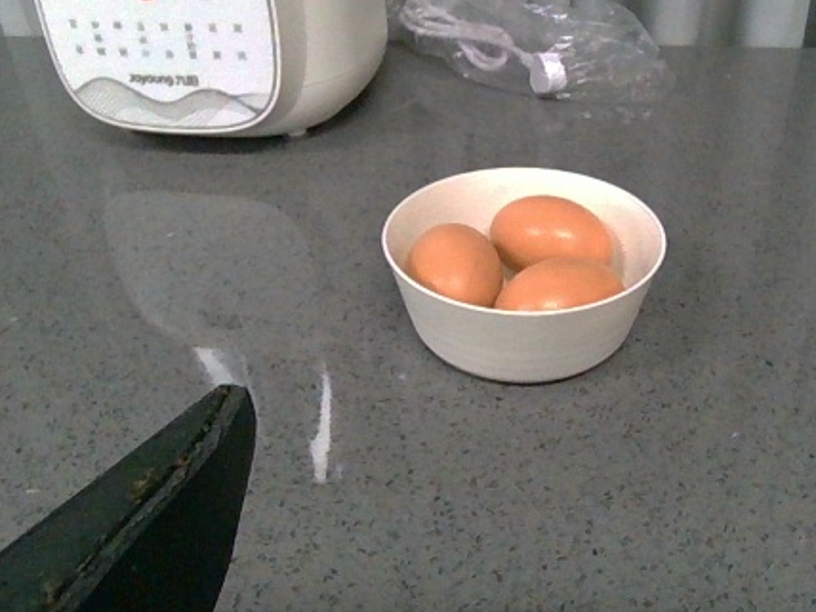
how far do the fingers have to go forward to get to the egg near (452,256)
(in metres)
It's 0.19 m.
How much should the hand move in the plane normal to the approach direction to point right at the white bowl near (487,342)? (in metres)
Move the gripper 0.01 m to the left and 0.11 m down.
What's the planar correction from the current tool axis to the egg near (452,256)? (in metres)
The sideways and vertical offset from the gripper's axis to the egg near (452,256) is 0.02 m to the left and 0.10 m down.
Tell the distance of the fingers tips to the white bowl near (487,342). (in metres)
Around 0.19 m to the white bowl.
